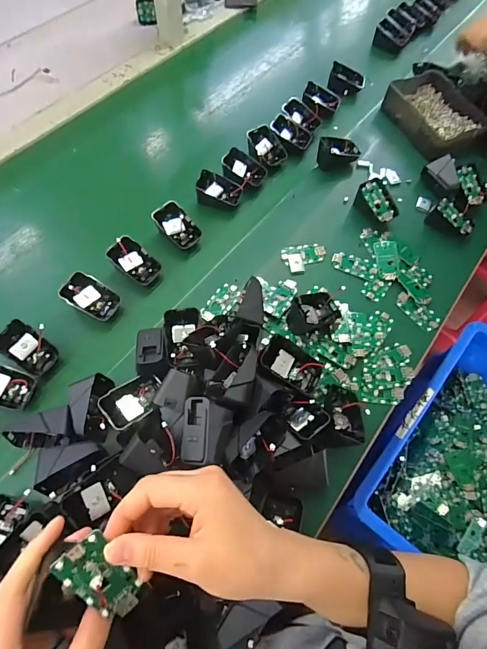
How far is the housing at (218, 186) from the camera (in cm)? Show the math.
Edges: (195, 183), (240, 201)
Physical size ≈ 7.5 cm
Apparent size = √((240 - 195)² + (201 - 183)²) = 48 px
Focal length ≈ 380 px
Depth = focal length · physical size / apparent size = 380 · 7.5 / 48 = 59.4 cm
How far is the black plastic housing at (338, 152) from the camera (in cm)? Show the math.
Edges: (317, 153), (361, 153)
Physical size ≈ 7.3 cm
Apparent size = 361 - 317 = 44 px
Depth = focal length · physical size / apparent size = 380 · 7.3 / 44 = 63.0 cm
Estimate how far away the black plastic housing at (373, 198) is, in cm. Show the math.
Edges: (363, 182), (387, 223)
Physical size ≈ 7.3 cm
Apparent size = √((387 - 363)² + (223 - 182)²) = 48 px
Depth = focal length · physical size / apparent size = 380 · 7.3 / 48 = 57.8 cm
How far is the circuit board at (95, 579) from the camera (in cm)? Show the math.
Edges: (69, 544), (128, 613)
Physical size ≈ 5.7 cm
Apparent size = √((128 - 69)² + (613 - 544)²) = 91 px
Depth = focal length · physical size / apparent size = 380 · 5.7 / 91 = 23.8 cm
